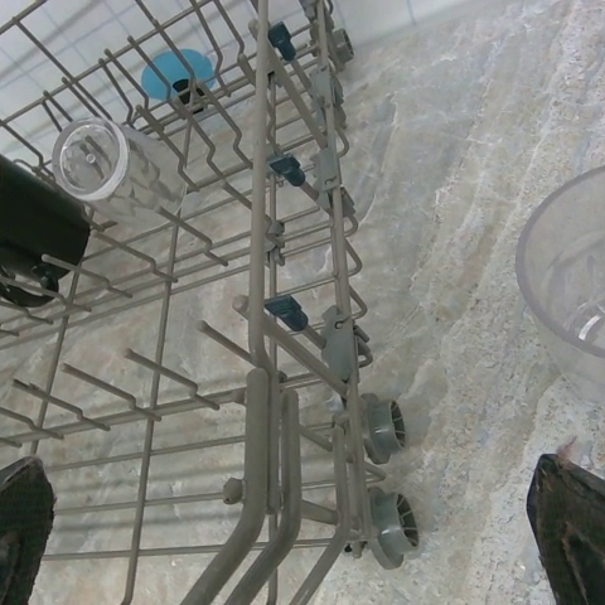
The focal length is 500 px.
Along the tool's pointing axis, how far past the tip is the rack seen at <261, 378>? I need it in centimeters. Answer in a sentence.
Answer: The forward distance from the fingertips along the gripper's pointing direction to the rack seen at <261, 378> is 4.1cm.
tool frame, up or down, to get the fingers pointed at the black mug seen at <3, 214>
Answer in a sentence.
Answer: To aim directly at the black mug seen at <3, 214>, the end effector must shift, in its own frame, down.
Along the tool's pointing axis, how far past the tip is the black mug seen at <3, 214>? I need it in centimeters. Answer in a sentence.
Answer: The forward distance from the fingertips along the gripper's pointing direction to the black mug seen at <3, 214> is 27.6cm.
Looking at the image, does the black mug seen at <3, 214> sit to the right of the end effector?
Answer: no
